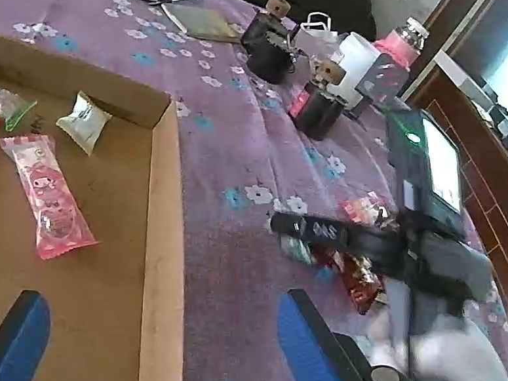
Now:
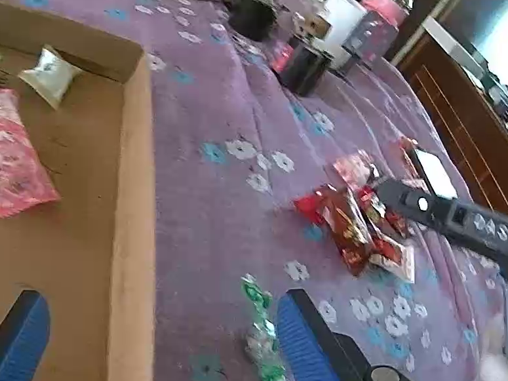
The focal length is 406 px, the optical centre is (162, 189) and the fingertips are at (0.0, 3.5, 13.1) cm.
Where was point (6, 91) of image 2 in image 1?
[44, 138]
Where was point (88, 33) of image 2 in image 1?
[118, 81]
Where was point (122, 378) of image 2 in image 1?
out of view
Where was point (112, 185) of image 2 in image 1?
[142, 230]
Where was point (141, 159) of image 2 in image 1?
[169, 203]
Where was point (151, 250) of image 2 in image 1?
[180, 288]
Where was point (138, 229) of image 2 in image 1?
[167, 270]
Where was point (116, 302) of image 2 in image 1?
[146, 338]
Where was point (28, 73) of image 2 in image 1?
[64, 120]
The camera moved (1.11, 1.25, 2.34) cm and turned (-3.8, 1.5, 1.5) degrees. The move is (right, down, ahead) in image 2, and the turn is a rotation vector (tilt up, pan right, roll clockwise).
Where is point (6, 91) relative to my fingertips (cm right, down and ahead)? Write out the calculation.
In image 1: (44, 138)
Lens distortion: too large to triangulate
Depth by eye ≈ 24.6 cm
Right of the camera ≈ -10.3 cm
Down from the camera ≈ -6.4 cm
Offset = (right, down, depth) - fingertips = (-10.3, -6.4, 24.6) - (0.0, 3.5, 13.1) = (-10.3, -9.9, 11.5) cm
Would closing now pinch that exact spot? no
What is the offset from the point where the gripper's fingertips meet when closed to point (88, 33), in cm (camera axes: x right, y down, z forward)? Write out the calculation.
In image 1: (118, 81)
Lens distortion: too large to triangulate
Depth by eye ≈ 29.3 cm
Right of the camera ≈ -5.7 cm
Down from the camera ≈ -12.0 cm
Offset = (right, down, depth) - fingertips = (-5.7, -12.0, 29.3) - (0.0, 3.5, 13.1) = (-5.7, -15.5, 16.2) cm
Would closing now pinch that exact spot? no
